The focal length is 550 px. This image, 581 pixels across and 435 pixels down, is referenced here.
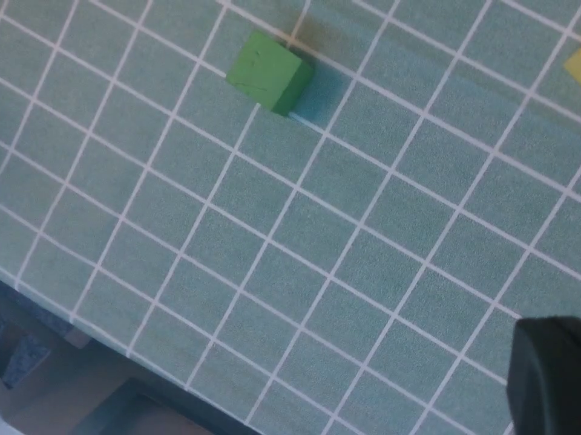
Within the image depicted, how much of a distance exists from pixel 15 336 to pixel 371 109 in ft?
1.034

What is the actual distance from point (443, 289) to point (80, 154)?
0.272 m

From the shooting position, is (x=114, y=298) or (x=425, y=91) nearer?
(x=425, y=91)

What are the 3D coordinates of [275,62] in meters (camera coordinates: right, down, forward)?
(-0.009, -0.091, 0.326)

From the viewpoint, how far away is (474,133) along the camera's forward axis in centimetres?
33.6

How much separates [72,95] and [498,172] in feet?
0.984

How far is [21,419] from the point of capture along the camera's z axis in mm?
428

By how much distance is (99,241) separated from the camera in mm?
409

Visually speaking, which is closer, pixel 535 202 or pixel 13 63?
pixel 535 202

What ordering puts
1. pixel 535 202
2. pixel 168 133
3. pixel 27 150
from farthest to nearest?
pixel 27 150 → pixel 168 133 → pixel 535 202

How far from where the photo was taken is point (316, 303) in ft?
1.205

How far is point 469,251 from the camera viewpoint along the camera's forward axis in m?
0.339

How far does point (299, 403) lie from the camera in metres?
0.374

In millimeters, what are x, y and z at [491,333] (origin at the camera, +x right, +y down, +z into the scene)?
(126, 74, 337)

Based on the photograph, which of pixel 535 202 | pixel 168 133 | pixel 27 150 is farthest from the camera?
pixel 27 150

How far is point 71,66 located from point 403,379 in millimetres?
319

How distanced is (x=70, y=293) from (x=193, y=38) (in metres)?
0.205

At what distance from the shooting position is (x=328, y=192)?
362 millimetres

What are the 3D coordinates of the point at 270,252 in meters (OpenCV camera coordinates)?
(-0.014, 0.024, 0.375)

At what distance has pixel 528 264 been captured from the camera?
1.083 feet

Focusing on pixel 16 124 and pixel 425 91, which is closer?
pixel 425 91

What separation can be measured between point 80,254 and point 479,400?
29.6 centimetres

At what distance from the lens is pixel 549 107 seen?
323mm
